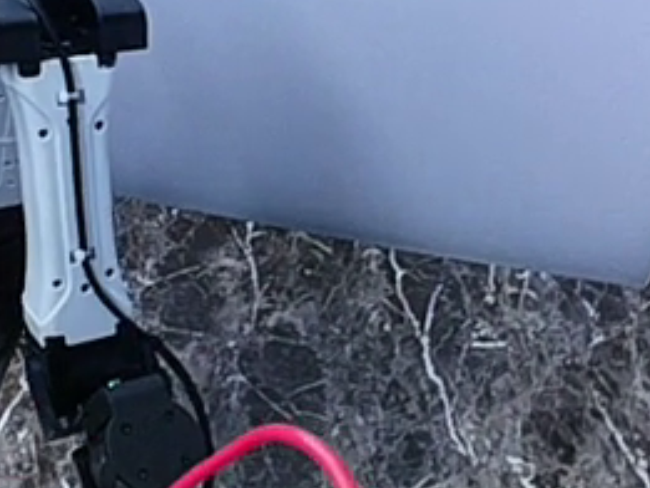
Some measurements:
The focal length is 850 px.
<question>distance from camera to the point at (115, 424) in millimetres?</question>
<answer>It's roughly 452 millimetres from the lens.</answer>
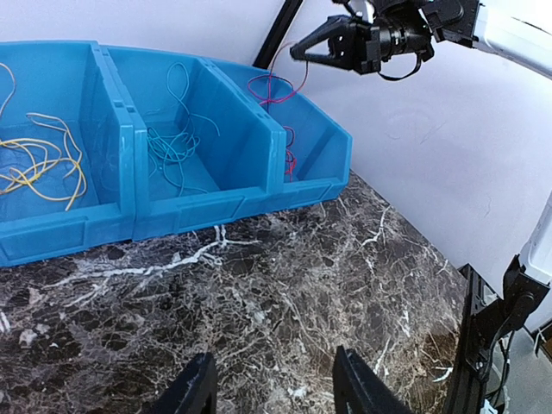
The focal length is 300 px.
<question>distance from camera to the point at (127, 313) in millimetres?</question>
<answer>It's roughly 210 millimetres from the lens.</answer>
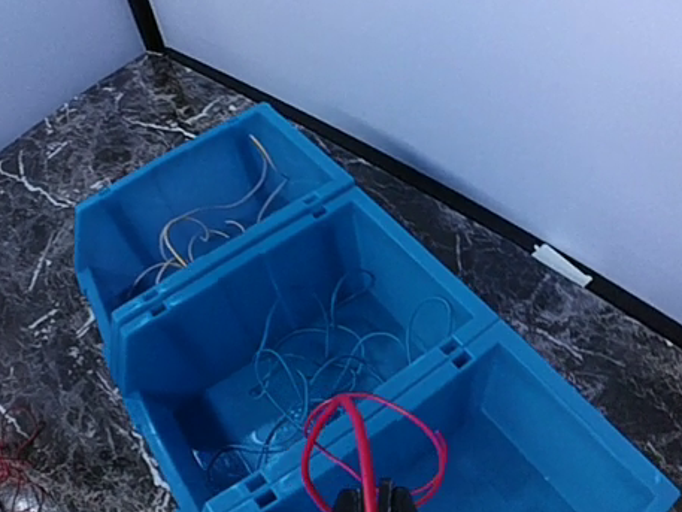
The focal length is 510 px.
<question>distance from camera to the point at (32, 414) in millimetres?</question>
<answer>It's roughly 421 millimetres from the lens.</answer>
